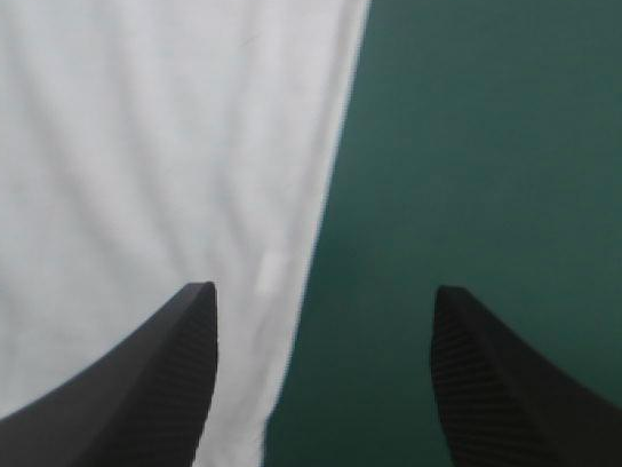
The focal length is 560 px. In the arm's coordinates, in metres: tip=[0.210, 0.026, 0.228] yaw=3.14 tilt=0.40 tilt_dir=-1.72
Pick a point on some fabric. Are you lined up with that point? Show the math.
Fabric: pixel (153, 77)
Spot straight below the gripper: (300, 253)
Offset right in the picture ~ -0.069 m
Offset up in the picture ~ 0.081 m
Picture right, in the arm's axes = (cos(yaw), sin(yaw)) = (cos(3.14), sin(3.14)) = (-1.000, 0.002)
Picture up, in the arm's axes = (-sin(yaw), cos(yaw)) = (-0.002, -1.000)
Move = offset right * picture right + offset up * picture up = -0.069 * (-1.000, 0.002) + 0.081 * (-0.002, -1.000) = (0.069, -0.081) m
New position = tip + move = (0.210, 0.026) + (0.069, -0.081) = (0.279, -0.055) m
Distance to move = sqrt(0.069**2 + (-0.081)**2) = 0.106 m
Lined up (within 0.02 m)? 0.106 >= 0.02, so no
